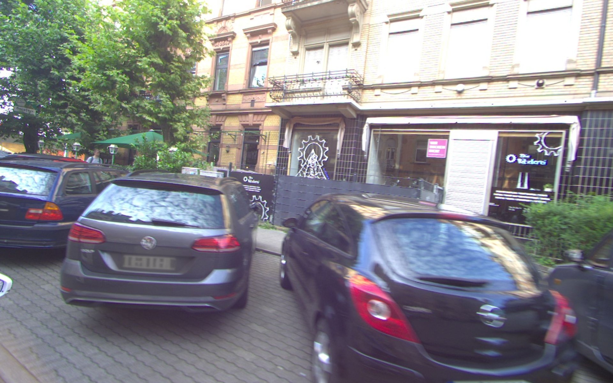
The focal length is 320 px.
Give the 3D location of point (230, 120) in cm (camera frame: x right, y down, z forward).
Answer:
(-373, -373, 1526)

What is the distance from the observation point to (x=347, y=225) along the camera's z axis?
2464mm

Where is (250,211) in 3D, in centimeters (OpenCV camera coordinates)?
(-87, 17, 474)

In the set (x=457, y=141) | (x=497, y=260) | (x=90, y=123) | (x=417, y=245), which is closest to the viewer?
(x=497, y=260)

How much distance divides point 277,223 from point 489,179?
659 centimetres

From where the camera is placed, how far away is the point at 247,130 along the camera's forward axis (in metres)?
15.0

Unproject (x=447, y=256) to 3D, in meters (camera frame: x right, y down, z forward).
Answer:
(0.98, 0.38, 2.21)

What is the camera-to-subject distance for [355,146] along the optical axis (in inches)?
463

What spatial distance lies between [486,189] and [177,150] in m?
10.1

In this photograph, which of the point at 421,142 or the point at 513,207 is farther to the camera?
the point at 421,142

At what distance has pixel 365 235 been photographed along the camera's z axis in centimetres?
207

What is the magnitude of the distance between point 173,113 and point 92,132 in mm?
6655

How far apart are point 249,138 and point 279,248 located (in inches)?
391

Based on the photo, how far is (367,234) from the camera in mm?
2110

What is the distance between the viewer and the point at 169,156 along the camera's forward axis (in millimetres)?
10934

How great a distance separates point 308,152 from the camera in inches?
594

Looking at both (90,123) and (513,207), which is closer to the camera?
(513,207)

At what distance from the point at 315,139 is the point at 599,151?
10.4 metres

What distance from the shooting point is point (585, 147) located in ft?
27.7

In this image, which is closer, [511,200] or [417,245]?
[417,245]

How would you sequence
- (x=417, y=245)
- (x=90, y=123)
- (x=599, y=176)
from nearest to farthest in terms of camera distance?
(x=417, y=245) < (x=599, y=176) < (x=90, y=123)

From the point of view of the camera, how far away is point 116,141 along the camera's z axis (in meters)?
15.0

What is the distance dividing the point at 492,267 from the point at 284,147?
11.7 m
